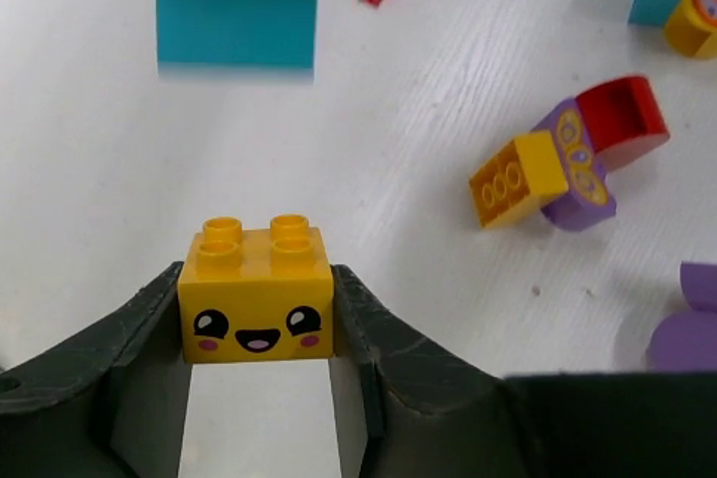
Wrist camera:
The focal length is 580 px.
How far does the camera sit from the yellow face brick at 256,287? 11.9 centimetres.
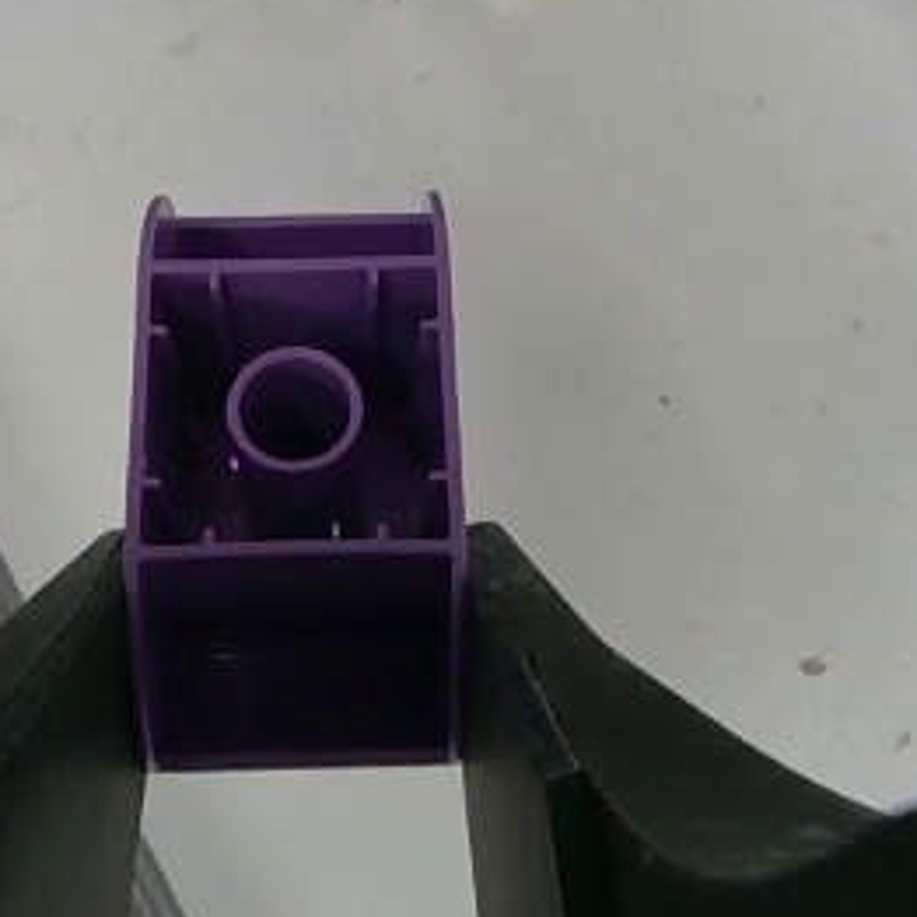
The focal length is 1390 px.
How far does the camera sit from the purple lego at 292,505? 14.0 centimetres.
